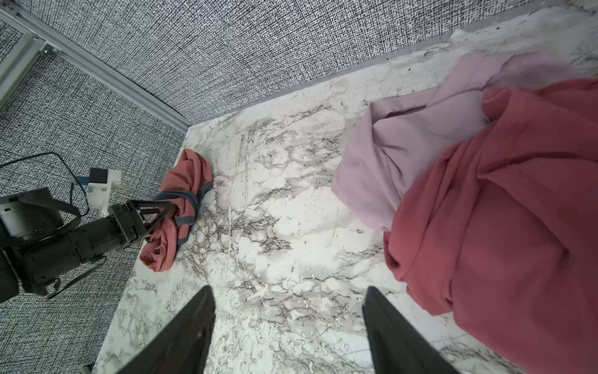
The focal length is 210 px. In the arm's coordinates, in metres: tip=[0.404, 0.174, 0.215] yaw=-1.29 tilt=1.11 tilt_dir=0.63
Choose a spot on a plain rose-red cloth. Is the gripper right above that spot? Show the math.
Plain rose-red cloth: at (501, 210)
Spot straight below the gripper: (387, 305)
Error right in the image ≈ 0.113 m
Error up in the image ≈ 0.058 m
Image right, in the arm's axes = (cos(yaw), sin(yaw)) = (cos(-1.29), sin(-1.29)) = (0.277, -0.961)
Image up, in the arm's axes = (-sin(yaw), cos(yaw)) = (0.961, 0.277)
Move = error right × image right + error up × image up = 0.113 × (0.277, -0.961) + 0.058 × (0.961, 0.277) = (0.087, -0.093) m
New position = tip + move = (0.404, 0.174) + (0.087, -0.093) = (0.491, 0.081) m
Distance to move = √(0.087² + (-0.093)²) = 0.127 m
Lined up (within 0.02 m)? 0.127 ≥ 0.02, so no
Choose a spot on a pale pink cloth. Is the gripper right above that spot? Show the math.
Pale pink cloth: at (388, 155)
Spot straight below the gripper: (387, 305)
Error right in the image ≈ 0.045 m
Error up in the image ≈ 0.143 m
Image right, in the arm's axes = (cos(yaw), sin(yaw)) = (cos(-1.29), sin(-1.29)) = (0.277, -0.961)
Image up, in the arm's axes = (-sin(yaw), cos(yaw)) = (0.961, 0.277)
Move = error right × image right + error up × image up = 0.045 × (0.277, -0.961) + 0.143 × (0.961, 0.277) = (0.150, -0.004) m
New position = tip + move = (0.404, 0.174) + (0.150, -0.004) = (0.554, 0.170) m
Distance to move = √(0.150² + (-0.004)²) = 0.150 m
Lined up (within 0.02 m)? 0.150 ≥ 0.02, so no
